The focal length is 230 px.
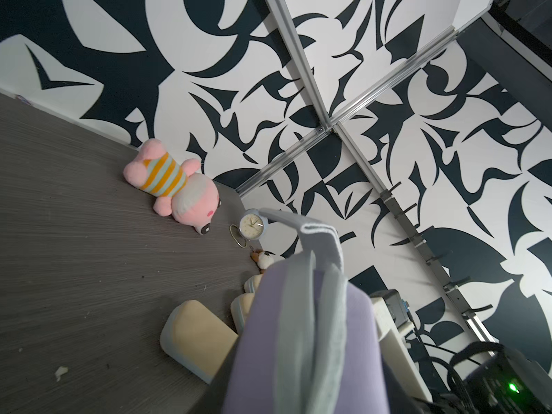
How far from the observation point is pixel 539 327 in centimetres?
53.0

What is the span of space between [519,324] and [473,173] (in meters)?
0.396

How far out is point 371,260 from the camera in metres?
0.731

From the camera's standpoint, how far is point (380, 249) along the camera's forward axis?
2.370ft

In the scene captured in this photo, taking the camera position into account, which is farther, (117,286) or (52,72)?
(52,72)

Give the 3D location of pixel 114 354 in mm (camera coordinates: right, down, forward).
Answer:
(-189, 163, 304)

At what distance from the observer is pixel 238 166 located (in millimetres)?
841

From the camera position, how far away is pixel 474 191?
0.631 m

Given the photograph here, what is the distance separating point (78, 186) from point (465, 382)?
53.3 cm

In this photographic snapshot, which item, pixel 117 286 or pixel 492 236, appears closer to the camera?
pixel 117 286

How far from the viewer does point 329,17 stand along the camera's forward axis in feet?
1.693

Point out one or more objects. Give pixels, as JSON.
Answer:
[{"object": "sleeve", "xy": [303, 340]}]

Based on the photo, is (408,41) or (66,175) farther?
(408,41)

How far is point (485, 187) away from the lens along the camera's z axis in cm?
62.1

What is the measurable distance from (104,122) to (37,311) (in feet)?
1.196

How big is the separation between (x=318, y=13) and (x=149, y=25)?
34.3 centimetres

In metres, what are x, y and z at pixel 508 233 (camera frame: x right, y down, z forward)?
(0.652, 0.070, 0.584)

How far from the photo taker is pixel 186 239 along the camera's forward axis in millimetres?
522
